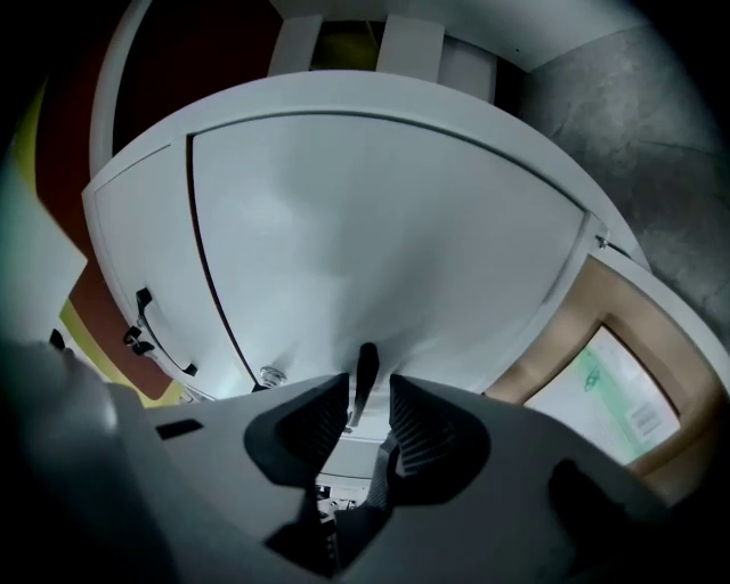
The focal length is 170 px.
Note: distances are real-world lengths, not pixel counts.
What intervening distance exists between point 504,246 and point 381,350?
8.1cm

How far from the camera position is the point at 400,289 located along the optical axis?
0.068 meters

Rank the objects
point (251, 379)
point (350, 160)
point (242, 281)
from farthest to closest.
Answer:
point (251, 379), point (242, 281), point (350, 160)

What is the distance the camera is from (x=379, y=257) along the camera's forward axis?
61mm

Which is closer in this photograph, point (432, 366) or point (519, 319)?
point (519, 319)

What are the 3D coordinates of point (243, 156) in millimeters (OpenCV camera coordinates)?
(-44, -48, 43)

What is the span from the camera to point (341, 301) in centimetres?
7.2

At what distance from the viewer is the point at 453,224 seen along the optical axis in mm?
53

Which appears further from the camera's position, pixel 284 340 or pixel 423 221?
pixel 284 340

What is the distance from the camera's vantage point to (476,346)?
0.276 ft

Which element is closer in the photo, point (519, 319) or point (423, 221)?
point (423, 221)

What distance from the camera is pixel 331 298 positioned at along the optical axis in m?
0.072

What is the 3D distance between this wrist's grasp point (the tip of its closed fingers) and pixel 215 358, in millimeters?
123

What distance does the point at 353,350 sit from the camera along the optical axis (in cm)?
10.2

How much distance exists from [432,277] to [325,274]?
0.042 metres

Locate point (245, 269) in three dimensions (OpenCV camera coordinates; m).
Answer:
(-0.054, -0.010, 0.066)

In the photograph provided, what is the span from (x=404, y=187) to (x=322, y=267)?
0.040 meters

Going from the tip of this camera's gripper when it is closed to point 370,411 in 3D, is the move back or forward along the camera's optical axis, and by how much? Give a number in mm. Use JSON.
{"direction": "forward", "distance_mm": 27}

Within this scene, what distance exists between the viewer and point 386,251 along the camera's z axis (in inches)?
2.35

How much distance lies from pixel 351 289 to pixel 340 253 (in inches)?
0.60

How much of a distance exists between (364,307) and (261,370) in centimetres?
9.8

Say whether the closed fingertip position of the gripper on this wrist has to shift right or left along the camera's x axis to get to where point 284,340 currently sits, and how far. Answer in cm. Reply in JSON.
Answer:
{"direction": "left", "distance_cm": 4.0}

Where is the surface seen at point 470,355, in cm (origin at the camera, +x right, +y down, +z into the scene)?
(5.9, 3.6, 8.8)

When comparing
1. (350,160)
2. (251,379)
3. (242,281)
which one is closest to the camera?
(350,160)

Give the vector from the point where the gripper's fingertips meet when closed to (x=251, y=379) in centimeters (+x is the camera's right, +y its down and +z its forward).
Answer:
(-9.2, 1.9, 1.4)

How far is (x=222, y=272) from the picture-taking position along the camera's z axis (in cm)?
6.7

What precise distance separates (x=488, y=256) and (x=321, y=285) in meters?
0.068
